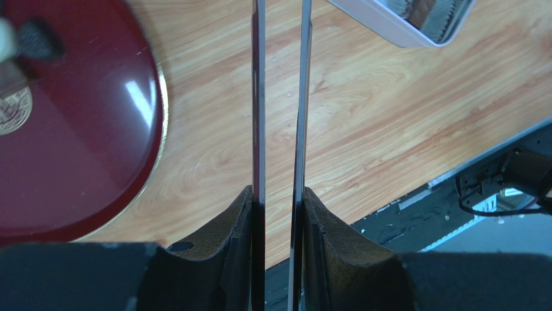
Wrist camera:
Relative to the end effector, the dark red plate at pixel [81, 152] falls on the left.
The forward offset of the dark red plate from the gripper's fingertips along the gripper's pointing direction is 0.098 m.
